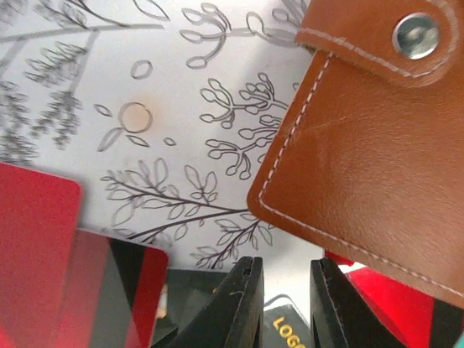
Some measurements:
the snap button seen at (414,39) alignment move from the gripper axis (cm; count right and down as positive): [+2.7, -5.9]
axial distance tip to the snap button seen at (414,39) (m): 0.011
